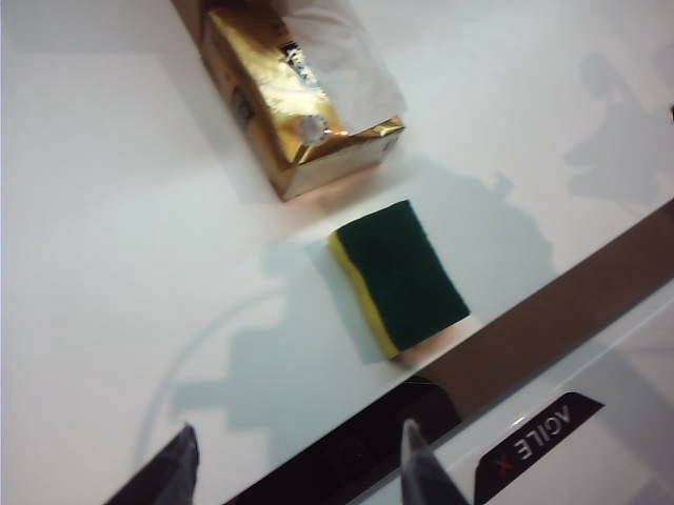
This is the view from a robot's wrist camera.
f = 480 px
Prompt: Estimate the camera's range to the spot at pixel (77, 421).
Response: 0.295 meters

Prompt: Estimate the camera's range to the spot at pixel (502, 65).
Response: 0.486 meters

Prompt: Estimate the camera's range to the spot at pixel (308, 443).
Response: 0.330 meters

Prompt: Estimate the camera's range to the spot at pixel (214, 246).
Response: 0.349 meters

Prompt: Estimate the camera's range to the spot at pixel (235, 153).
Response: 0.375 meters

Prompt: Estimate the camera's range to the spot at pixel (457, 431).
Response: 0.371 meters

